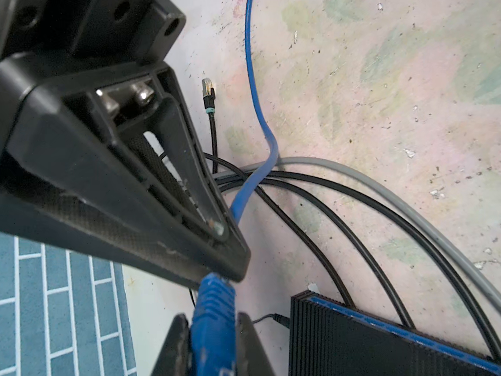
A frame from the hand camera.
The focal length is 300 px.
Relative to my gripper, is the switch at (392, 342) on the left or the right? Tell me briefly.
Answer: For the switch at (392, 342), it's right.
How far is the switch at (392, 342) beyond where the jaws currently end, along the gripper axis? Tell me briefly.
Answer: 6.1 cm along the approach axis.
how far the gold plug at (208, 92) from gripper fingers
Tell me briefly.
Answer: roughly 32.2 cm
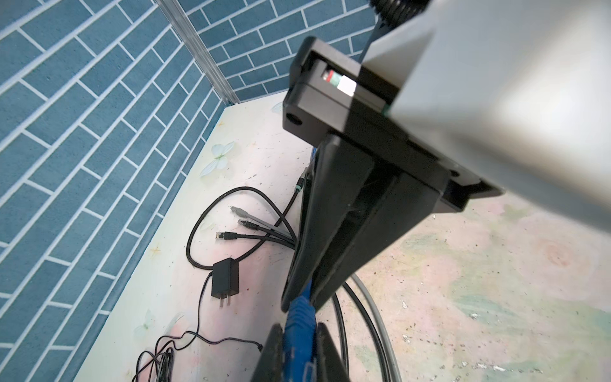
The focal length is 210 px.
Relative to my gripper, is the black power adapter at (224, 278) on the left or the right? Tell me briefly.
Answer: For the black power adapter at (224, 278), it's left.
How far is the black power adapter at (224, 278) beyond where the jaws currently end, along the gripper axis? Tell me briefly.
Answer: 19.0 cm along the approach axis.
